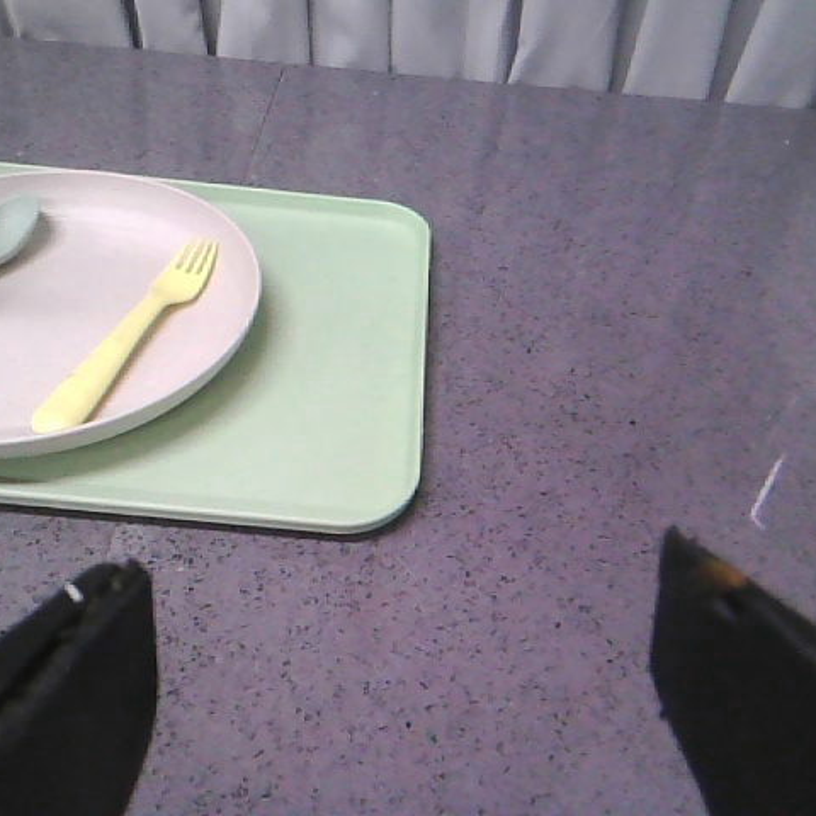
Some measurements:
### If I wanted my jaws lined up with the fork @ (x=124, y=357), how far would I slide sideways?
left 13.4 cm

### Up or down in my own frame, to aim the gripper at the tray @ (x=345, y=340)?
down

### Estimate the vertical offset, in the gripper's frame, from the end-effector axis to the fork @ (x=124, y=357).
down 6.2 cm

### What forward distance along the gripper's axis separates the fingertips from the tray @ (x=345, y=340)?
33.1 cm

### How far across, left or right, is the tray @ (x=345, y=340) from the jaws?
left 2.5 cm

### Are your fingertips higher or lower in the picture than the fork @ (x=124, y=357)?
lower

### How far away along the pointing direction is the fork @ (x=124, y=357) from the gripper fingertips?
29.9 cm

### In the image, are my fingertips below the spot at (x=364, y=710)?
no

